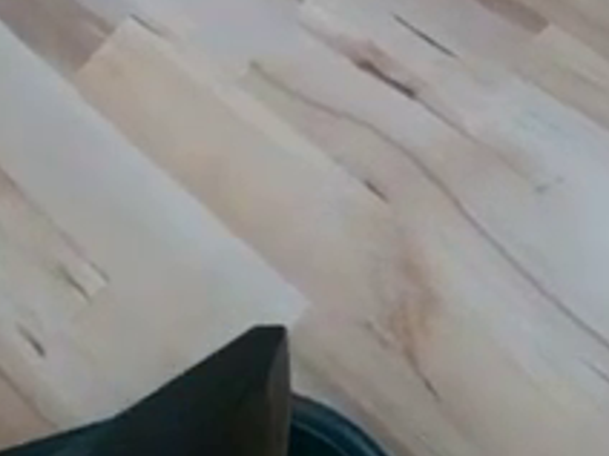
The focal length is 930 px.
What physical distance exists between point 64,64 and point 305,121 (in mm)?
116

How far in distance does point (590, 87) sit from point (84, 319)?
0.206 m

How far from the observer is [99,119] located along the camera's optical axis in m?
0.391

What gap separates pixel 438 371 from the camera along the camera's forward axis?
31.1 centimetres

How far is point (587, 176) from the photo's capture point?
0.311 m

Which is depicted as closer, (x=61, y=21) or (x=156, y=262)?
(x=156, y=262)

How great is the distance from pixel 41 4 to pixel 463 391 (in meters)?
0.252

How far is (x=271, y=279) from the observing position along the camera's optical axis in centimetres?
34.3

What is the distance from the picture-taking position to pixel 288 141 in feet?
1.168

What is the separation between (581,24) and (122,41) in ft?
0.617

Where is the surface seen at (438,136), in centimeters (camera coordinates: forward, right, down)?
(33.5, 4.9, -3.3)

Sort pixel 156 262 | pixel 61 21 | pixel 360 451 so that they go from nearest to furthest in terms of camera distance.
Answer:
pixel 360 451, pixel 156 262, pixel 61 21

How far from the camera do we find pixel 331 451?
0.999ft

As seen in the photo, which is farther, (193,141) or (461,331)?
(193,141)

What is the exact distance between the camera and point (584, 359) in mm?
295

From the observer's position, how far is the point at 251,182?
35.7cm

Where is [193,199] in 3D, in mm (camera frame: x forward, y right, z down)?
(364, -41, -11)

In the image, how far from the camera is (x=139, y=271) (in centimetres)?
36.3

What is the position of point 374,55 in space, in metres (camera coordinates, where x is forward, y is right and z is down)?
(0.354, 0.027, -0.065)

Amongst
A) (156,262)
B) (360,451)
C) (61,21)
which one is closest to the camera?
(360,451)

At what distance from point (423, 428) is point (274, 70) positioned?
150 mm

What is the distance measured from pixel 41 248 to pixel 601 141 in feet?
0.718

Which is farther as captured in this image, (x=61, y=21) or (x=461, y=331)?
(x=61, y=21)
